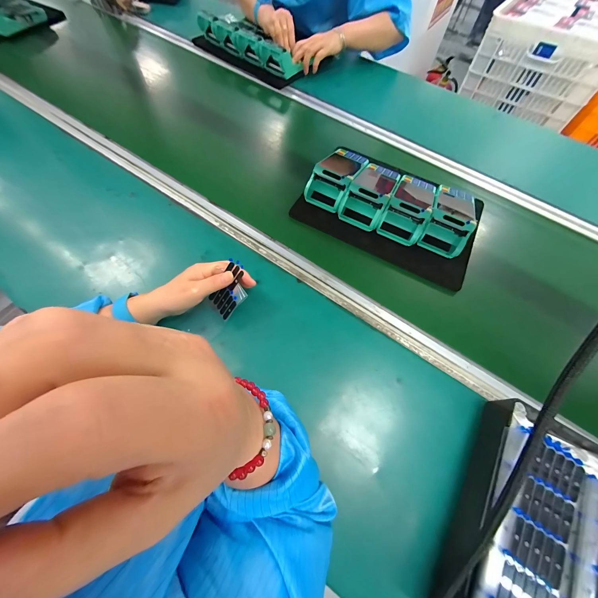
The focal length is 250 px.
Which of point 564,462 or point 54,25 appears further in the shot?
point 54,25

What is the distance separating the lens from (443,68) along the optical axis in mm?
1411

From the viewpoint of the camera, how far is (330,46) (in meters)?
0.68

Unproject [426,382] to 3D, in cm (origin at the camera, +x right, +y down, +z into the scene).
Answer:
(18.9, 12.4, 38.0)

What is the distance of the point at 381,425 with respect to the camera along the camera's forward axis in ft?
1.16

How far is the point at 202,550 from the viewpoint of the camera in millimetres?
166

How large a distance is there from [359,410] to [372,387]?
0.04 metres

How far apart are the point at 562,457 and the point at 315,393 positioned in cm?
28.2

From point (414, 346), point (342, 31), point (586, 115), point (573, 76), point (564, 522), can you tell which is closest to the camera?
point (564, 522)

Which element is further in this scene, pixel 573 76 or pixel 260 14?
pixel 573 76

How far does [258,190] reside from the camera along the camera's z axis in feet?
2.42

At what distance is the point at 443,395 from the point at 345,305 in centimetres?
19.3

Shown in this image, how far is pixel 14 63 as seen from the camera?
734 mm

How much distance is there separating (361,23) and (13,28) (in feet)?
3.17

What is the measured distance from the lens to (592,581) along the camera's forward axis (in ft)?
0.78

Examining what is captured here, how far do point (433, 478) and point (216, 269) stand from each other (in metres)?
0.38

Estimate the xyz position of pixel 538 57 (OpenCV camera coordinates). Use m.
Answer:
(0.873, -0.883, 0.930)

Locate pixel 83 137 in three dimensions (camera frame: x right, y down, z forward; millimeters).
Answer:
(-466, -348, 550)

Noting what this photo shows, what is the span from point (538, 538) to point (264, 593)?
0.923ft

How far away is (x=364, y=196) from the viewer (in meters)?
0.46

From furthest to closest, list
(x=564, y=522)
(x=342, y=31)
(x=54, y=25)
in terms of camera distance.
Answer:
(x=54, y=25) → (x=342, y=31) → (x=564, y=522)

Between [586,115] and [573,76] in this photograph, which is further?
[586,115]

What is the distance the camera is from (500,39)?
3.114 feet
